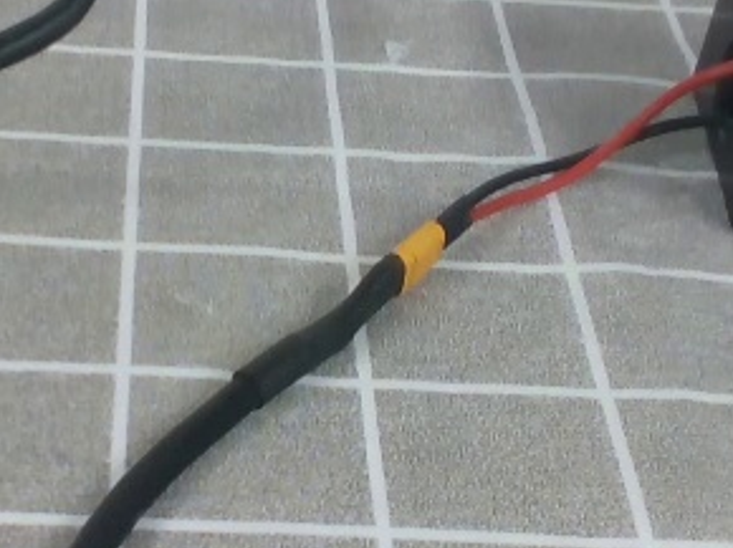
Query: What depth would a depth sensor at the camera report for the spot at pixel (660, 299)? Answer in a sentence.
Result: The spot at pixel (660, 299) has a depth from the camera of 33.9 cm.
Query: What distance is the spot at pixel (678, 541) from the camera at? Answer in a sentence.
Result: The camera sees the spot at pixel (678, 541) at a depth of 28.6 cm.
Query: how far is the spot at pixel (69, 281) from the spot at pixel (511, 152) in real life
Answer in a sentence.
Result: The distance of the spot at pixel (511, 152) from the spot at pixel (69, 281) is about 11.6 cm.
Query: How much distance separates the camera from the spot at pixel (276, 99)? Answer in a sentence.
Result: The range from the camera to the spot at pixel (276, 99) is 38.0 cm.
Query: How far into the scene is the spot at pixel (44, 195), counting from the camera? Answer in a sentence.
Result: Along the camera's viewing axis, the spot at pixel (44, 195) is 33.9 cm out.
Query: Is the spot at pixel (511, 152) or is the spot at pixel (69, 281) the farther one from the camera? Answer in a sentence.
Result: Given the spot at pixel (511, 152) and the spot at pixel (69, 281), the farther one from the lens is the spot at pixel (511, 152).
